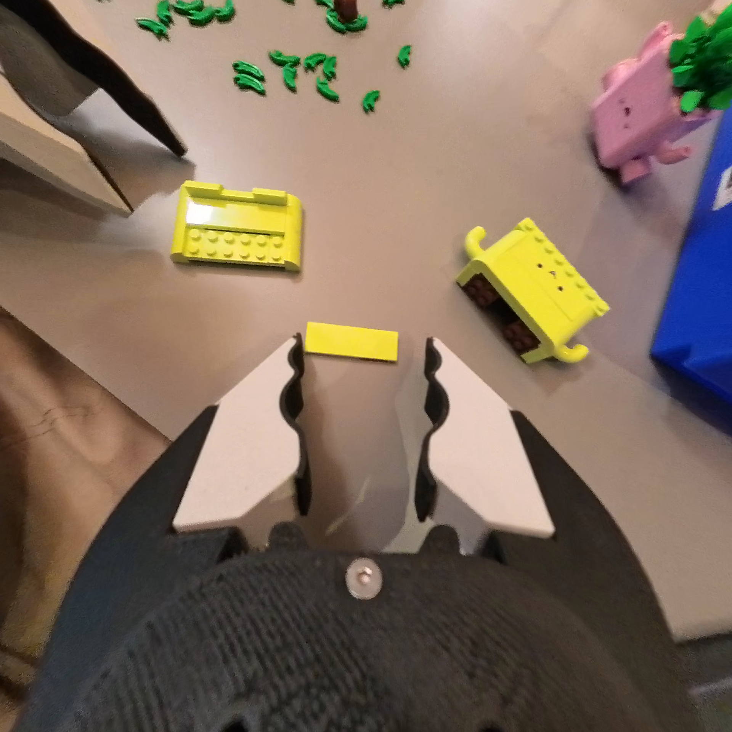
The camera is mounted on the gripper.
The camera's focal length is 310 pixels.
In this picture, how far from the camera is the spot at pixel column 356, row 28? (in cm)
21.1 cm.
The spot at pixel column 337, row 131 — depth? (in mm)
192 mm.
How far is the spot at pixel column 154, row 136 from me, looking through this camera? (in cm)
15.9 cm.
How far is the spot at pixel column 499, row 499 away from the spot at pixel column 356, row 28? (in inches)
11.8 in.
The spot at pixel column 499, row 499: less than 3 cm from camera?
No.
